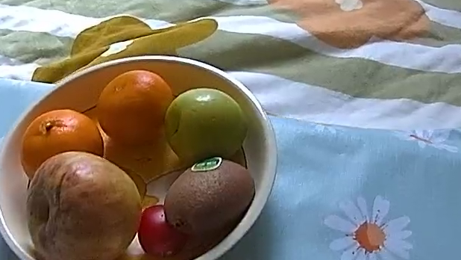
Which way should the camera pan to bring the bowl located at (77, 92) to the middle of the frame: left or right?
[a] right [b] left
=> b
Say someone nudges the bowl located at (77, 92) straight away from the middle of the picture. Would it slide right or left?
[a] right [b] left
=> b
